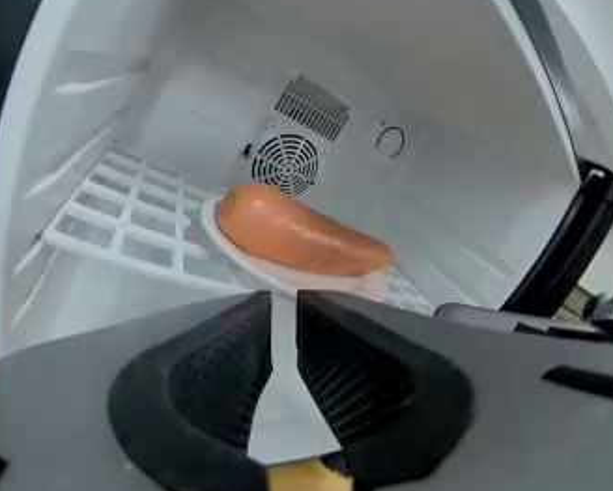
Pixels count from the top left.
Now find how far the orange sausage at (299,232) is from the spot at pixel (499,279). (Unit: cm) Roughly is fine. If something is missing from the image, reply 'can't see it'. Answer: 22cm
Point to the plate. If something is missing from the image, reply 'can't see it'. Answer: (285,273)
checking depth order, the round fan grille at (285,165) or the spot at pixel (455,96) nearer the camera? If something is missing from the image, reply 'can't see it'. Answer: the spot at pixel (455,96)
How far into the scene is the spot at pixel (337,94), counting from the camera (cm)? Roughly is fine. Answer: 28cm
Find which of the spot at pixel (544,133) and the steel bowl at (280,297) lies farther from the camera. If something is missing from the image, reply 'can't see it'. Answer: can't see it
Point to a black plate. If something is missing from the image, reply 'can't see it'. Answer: can't see it
